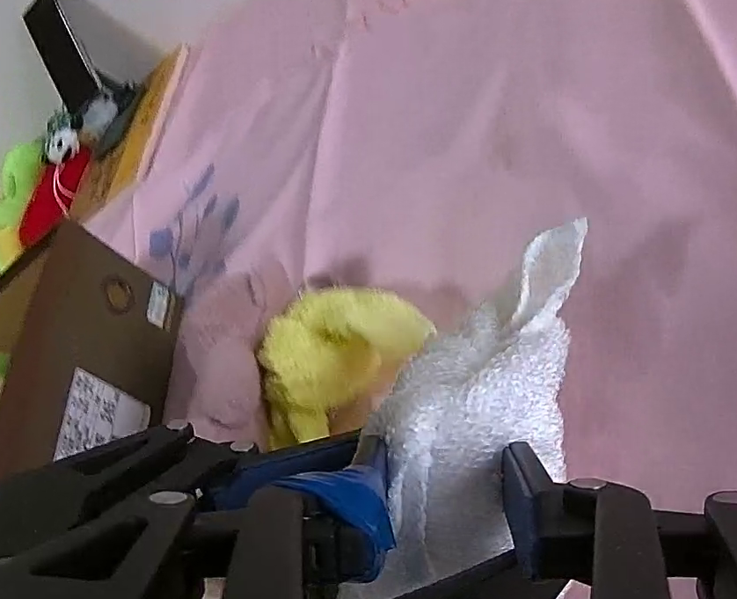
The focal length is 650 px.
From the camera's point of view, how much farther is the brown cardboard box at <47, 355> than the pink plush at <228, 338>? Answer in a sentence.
Along the depth axis, the brown cardboard box at <47, 355> lies beyond the pink plush at <228, 338> by 5.8 centimeters.
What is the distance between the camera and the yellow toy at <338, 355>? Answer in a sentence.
The estimated depth of the yellow toy at <338, 355> from the camera is 27.9 centimeters.
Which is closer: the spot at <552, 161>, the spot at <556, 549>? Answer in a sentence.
In the comparison between the spot at <552, 161> and the spot at <556, 549>, the closer to the camera is the spot at <556, 549>.
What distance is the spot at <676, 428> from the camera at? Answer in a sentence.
The spot at <676, 428> sits 20.1 centimeters from the camera.
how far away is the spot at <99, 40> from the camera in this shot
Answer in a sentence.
In camera coordinates, the spot at <99, 40> has a depth of 77.3 centimeters.
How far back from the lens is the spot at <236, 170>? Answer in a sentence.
In camera coordinates, the spot at <236, 170> has a depth of 51.5 centimeters.
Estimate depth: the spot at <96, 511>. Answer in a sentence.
The spot at <96, 511> has a depth from the camera of 16.0 centimeters.
